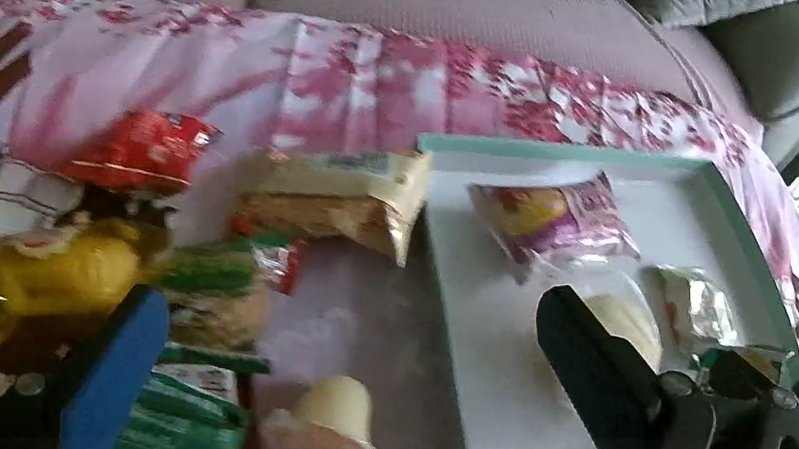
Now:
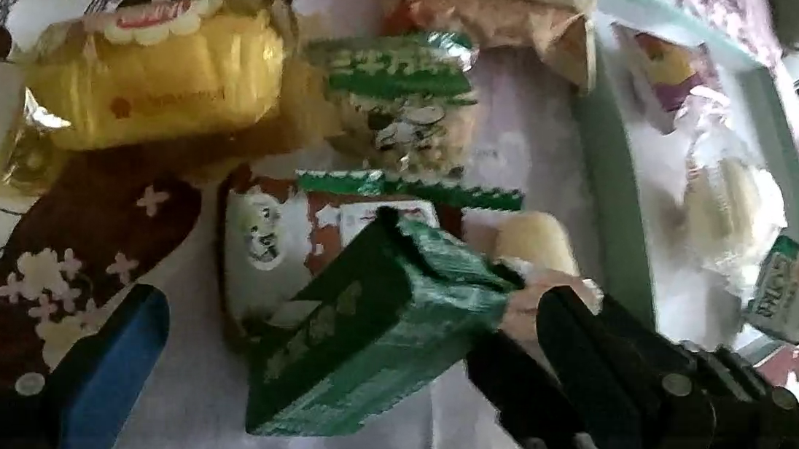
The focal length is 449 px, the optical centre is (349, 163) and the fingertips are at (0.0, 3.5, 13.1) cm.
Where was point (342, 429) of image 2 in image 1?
out of view
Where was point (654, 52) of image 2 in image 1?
[509, 204]
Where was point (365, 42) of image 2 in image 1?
[202, 247]
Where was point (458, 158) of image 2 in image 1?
[247, 335]
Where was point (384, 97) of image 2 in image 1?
[184, 292]
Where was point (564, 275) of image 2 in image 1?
[324, 429]
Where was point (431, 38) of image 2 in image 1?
[246, 242]
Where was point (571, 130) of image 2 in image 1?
[412, 298]
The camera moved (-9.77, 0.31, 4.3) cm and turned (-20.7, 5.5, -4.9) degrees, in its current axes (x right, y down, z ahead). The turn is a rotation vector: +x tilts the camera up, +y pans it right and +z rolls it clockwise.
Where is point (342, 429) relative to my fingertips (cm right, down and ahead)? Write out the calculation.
In image 1: out of view, so can't triangulate
Depth by eye ≈ 11.6 cm
Right of the camera ≈ -0.2 cm
Down from the camera ≈ 7.9 cm
From the fingertips = (right, down, depth) - fingertips = (-0.2, 7.9, 11.6) - (0.0, 3.5, 13.1) = (-0.2, 4.4, -1.5) cm
Would the fingertips close on that exact spot? no
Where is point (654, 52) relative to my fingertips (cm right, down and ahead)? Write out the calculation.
In image 1: (509, 204)
Lens distortion: too large to triangulate
Depth by eye ≈ 19.6 cm
Right of the camera ≈ 16.5 cm
Down from the camera ≈ -6.0 cm
From the fingertips = (right, down, depth) - fingertips = (16.5, -6.0, 19.6) - (0.0, 3.5, 13.1) = (16.5, -9.5, 6.5) cm
Would the fingertips close on that exact spot? no
